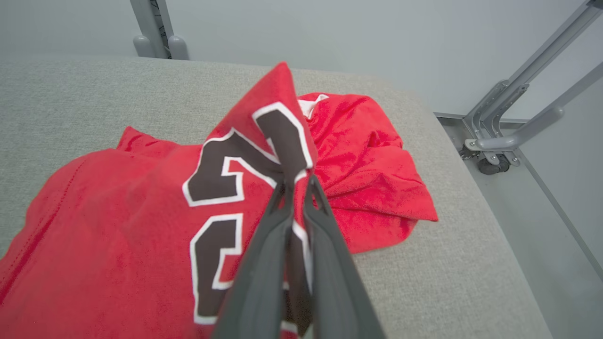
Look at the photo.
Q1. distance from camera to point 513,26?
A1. 55.4 centimetres

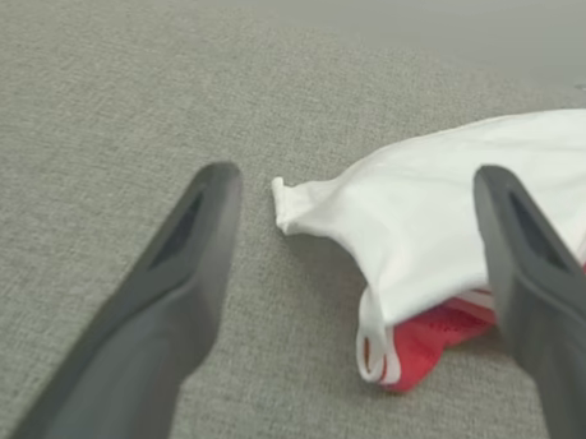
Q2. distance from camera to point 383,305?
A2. 15.3 centimetres

